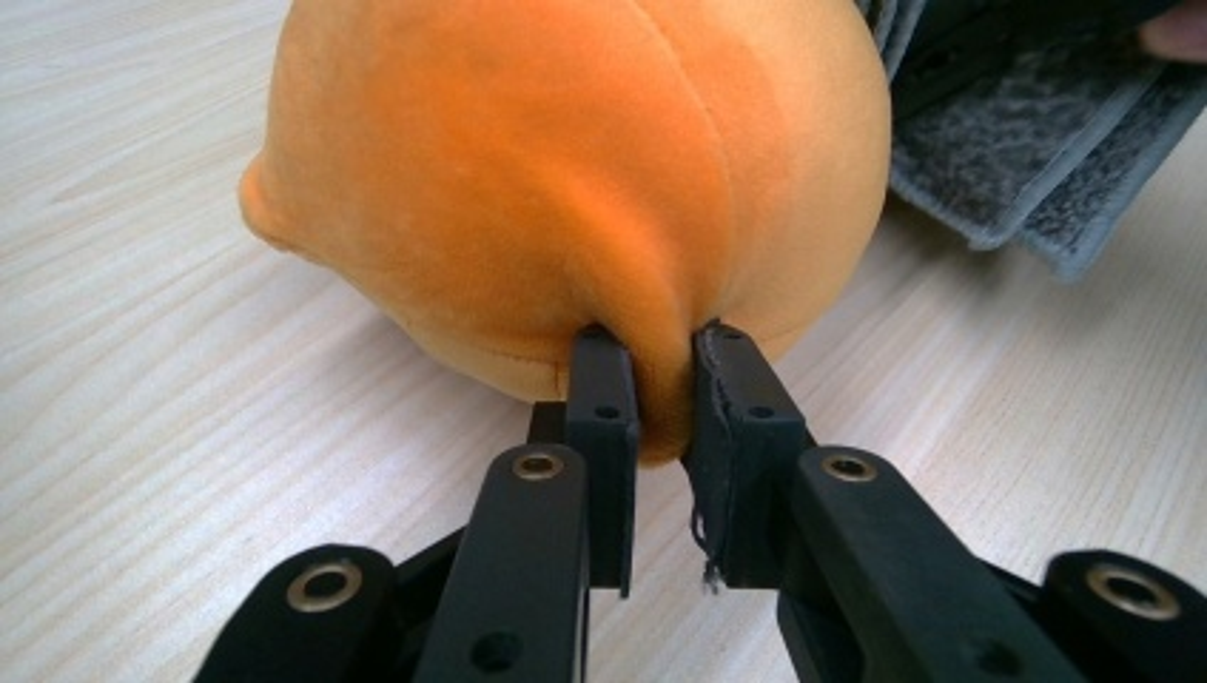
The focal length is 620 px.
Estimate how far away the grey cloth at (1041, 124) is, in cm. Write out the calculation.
True size ≈ 4.8 cm
Endpoints: (979, 80), (1136, 192)
Apparent size = √((1136 - 979)² + (192 - 80)²) = 193 px
Depth = focal length × true size / apparent size = 620 × 4.8 / 193 = 15.4 cm
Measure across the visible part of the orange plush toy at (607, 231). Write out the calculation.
True size ≈ 11.9 cm
Endpoints: (257, 231), (869, 231)
Apparent size = 869 - 257 = 612 px
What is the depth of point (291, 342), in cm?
17.2
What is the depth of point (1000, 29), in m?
0.149
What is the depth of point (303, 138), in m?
0.094
